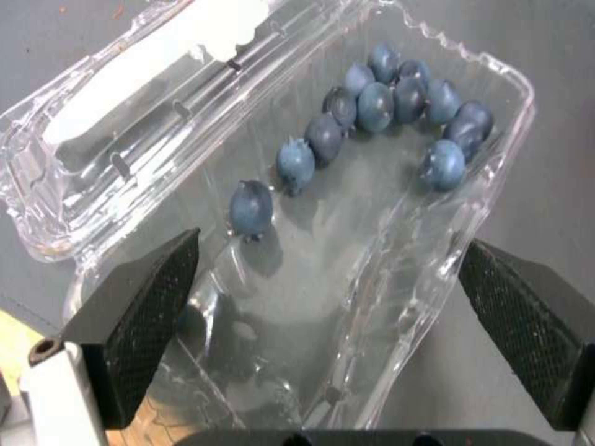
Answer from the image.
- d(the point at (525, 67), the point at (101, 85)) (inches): 10.6
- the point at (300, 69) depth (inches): 7.6
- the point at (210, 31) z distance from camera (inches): 6.4
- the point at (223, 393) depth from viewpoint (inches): 4.6
